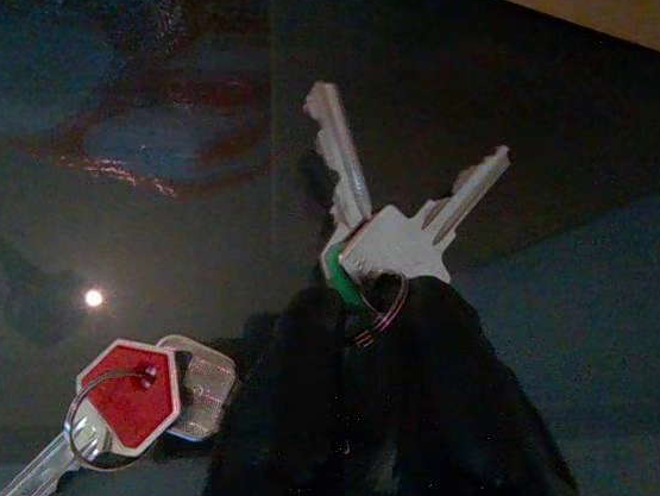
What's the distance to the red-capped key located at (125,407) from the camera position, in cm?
9.0 cm
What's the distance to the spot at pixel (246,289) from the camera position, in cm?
11.0 cm
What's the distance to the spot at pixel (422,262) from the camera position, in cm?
10.9 cm
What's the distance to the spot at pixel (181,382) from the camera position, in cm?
9.4 cm
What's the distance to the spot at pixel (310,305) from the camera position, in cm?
8.7 cm
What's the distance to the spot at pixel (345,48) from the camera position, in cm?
12.7 cm
